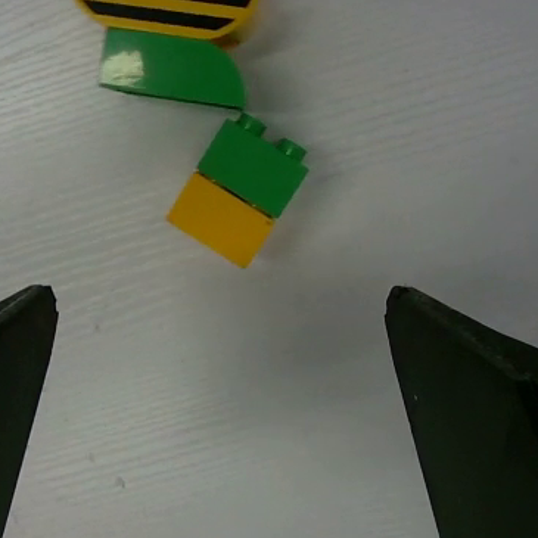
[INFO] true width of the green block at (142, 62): 19 millimeters
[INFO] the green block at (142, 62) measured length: 45 millimeters
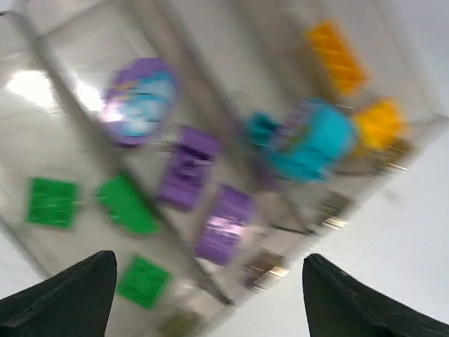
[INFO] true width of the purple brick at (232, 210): 29 millimeters
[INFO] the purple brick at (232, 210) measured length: 57 millimeters
